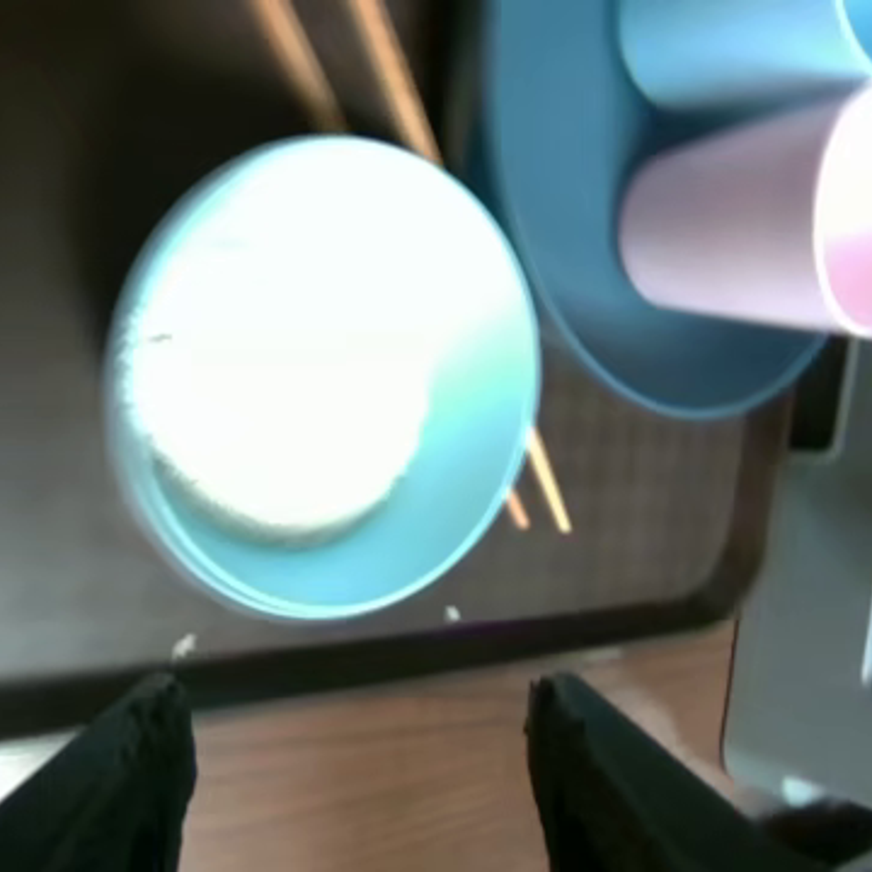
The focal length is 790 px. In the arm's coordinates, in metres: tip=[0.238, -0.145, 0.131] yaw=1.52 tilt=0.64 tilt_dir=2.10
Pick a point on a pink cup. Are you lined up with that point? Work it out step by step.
Pink cup: at (786, 214)
Where the gripper would land if lowered straight down: (76, 505)
Offset right in the image ≈ 0.184 m
Offset up in the image ≈ 0.084 m
Image right, in the arm's axes = (cos(yaw), sin(yaw)) = (cos(1.52), sin(1.52)) = (0.051, 0.999)
Image up, in the arm's axes = (-sin(yaw), cos(yaw)) = (-0.999, 0.051)
Move = offset right · image right + offset up · image up = 0.184 · (0.051, 0.999) + 0.084 · (-0.999, 0.051) = (-0.075, 0.188) m
New position = tip + move = (0.238, -0.145) + (-0.075, 0.188) = (0.163, 0.043) m
Length of the move = √((-0.075)² + 0.188²) = 0.202 m
Lined up (within 0.02 m)? 0.202 ≥ 0.02, so no
